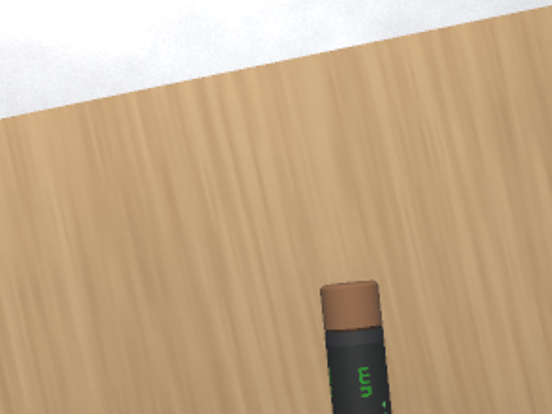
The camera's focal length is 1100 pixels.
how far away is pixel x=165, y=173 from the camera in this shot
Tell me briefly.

From where the picture was taken, pixel x=165, y=173 is about 35.3cm away.

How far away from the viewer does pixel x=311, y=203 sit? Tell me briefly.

From the viewpoint of this photo, pixel x=311, y=203 is 36.0cm away.

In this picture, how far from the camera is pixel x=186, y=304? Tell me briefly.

From the lens, pixel x=186, y=304 is about 35.2cm away.

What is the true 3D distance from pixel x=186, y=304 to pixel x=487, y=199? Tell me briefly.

The real-world distance between pixel x=186, y=304 and pixel x=487, y=199 is approximately 10.6cm.

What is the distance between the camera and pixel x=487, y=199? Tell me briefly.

The range from the camera to pixel x=487, y=199 is 36.9cm.

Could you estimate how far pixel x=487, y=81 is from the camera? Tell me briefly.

Measured from the camera, pixel x=487, y=81 is 37.1cm away.

